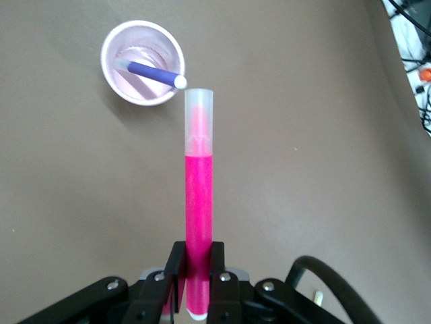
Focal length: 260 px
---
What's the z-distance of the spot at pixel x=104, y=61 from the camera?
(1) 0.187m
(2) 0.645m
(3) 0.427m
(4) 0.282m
4
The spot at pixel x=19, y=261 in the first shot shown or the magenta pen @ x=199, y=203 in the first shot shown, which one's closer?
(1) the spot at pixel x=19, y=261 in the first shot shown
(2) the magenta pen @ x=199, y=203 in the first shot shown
2
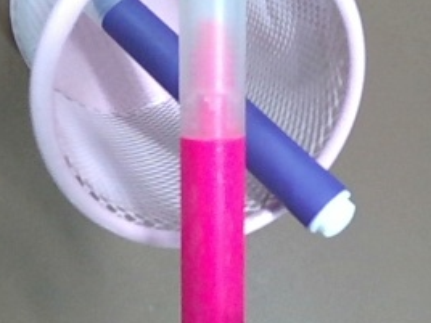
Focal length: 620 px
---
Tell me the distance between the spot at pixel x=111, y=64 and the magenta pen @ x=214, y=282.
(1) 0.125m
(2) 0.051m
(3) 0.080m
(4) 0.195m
1
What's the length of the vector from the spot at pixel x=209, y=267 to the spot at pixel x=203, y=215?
0.012m
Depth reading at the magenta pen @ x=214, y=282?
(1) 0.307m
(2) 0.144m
2
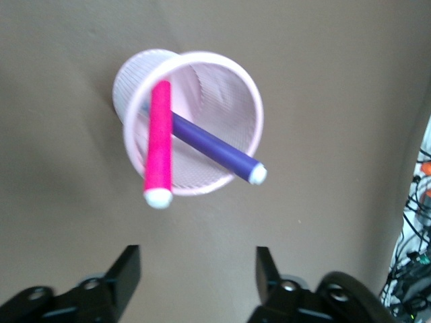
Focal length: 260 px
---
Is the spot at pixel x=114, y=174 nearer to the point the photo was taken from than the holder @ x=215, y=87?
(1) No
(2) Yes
1
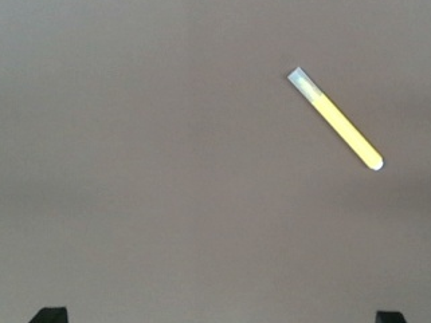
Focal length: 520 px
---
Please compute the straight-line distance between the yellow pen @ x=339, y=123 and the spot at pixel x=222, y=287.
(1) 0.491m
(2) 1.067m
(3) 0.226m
3
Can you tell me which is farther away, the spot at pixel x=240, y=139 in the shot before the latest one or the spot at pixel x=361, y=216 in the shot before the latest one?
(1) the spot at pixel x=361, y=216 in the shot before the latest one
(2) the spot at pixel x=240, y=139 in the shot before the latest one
1
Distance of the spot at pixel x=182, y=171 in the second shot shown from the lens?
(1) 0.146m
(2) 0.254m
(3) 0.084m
1
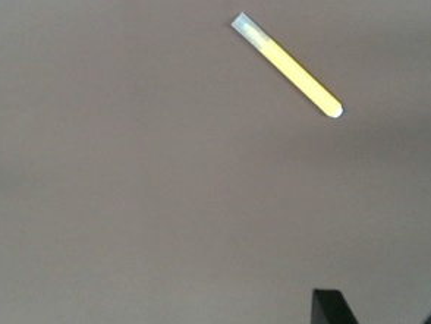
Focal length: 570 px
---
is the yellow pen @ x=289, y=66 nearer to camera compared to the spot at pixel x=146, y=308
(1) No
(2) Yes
2
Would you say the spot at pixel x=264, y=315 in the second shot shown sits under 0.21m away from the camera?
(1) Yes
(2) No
2
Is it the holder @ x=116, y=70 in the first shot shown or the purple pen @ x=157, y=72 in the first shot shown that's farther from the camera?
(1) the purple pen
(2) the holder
2
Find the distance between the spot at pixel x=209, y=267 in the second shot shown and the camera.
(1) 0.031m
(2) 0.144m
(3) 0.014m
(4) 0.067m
2
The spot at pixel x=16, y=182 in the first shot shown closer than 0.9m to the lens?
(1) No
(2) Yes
2
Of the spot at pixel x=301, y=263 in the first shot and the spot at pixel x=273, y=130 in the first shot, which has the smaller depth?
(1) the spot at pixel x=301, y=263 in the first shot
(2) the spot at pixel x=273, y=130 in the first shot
1
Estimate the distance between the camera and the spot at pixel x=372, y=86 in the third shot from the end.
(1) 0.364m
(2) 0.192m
1
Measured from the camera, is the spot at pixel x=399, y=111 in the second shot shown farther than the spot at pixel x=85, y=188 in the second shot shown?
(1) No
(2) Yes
2
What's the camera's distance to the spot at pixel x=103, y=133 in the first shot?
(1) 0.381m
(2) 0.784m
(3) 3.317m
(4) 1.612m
1
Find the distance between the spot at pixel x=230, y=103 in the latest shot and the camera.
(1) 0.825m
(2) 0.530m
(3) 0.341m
2
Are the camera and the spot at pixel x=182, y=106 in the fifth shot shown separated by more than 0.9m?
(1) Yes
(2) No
2
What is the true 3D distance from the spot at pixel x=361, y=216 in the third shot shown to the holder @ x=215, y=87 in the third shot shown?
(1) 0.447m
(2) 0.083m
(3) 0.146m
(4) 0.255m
1
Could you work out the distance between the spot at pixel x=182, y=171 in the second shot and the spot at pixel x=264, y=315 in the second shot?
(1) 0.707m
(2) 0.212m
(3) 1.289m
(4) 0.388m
2
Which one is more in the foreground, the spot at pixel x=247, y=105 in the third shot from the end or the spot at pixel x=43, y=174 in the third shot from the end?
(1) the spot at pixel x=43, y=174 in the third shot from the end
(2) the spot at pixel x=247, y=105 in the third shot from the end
2
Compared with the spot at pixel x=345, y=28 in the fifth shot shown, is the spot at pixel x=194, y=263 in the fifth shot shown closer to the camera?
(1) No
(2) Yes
1
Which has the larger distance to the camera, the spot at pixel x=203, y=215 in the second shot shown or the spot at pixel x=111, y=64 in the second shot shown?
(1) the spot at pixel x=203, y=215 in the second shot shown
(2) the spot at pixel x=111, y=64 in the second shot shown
2
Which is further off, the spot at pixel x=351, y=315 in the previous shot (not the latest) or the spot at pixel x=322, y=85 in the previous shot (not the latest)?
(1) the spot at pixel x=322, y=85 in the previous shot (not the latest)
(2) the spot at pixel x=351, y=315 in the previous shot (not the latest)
2
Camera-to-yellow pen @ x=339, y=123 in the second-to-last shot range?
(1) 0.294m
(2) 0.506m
2
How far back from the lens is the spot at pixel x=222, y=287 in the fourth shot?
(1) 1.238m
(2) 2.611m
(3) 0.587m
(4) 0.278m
3
